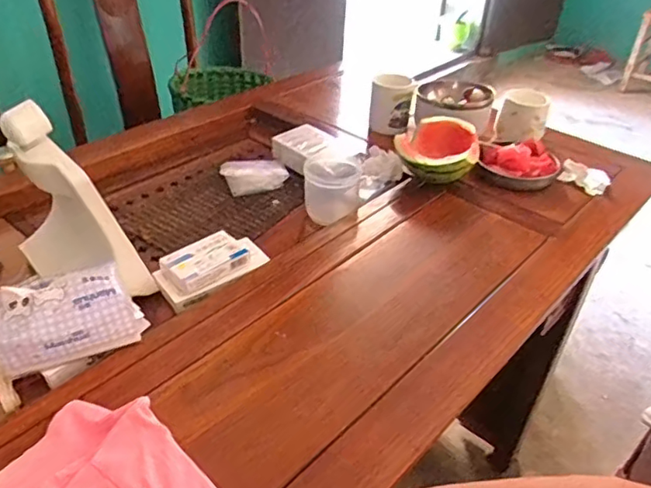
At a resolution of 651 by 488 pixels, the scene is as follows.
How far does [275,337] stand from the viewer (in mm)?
647

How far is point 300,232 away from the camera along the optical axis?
3.002 ft

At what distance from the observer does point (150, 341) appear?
64.1 cm

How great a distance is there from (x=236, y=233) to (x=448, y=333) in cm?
37.1

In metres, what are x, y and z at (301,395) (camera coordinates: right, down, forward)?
(-0.025, 0.161, 0.597)

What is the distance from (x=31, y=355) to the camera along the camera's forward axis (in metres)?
0.59

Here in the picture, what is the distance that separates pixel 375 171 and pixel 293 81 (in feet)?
1.30

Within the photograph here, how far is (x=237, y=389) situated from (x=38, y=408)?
20.0 cm

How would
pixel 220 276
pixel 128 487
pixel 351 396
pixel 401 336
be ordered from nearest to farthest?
pixel 128 487 < pixel 351 396 < pixel 401 336 < pixel 220 276

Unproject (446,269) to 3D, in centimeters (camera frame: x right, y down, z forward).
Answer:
(16.3, 3.5, 76.1)

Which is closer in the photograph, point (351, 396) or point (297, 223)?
point (351, 396)

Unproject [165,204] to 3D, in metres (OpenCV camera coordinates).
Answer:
(-0.261, -0.064, 0.934)

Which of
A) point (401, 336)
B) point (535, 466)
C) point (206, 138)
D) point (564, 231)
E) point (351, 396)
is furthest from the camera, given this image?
point (535, 466)

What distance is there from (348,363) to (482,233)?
0.33m

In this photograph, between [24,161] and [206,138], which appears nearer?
[24,161]

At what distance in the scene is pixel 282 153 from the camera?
105.0cm

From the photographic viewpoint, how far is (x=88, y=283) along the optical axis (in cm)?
61.7

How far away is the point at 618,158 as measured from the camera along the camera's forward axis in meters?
1.13

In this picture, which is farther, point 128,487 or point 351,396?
point 351,396

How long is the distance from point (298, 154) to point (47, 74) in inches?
30.85

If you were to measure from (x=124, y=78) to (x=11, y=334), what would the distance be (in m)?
1.18

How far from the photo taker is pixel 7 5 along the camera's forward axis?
1347 mm

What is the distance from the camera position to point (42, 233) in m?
0.75
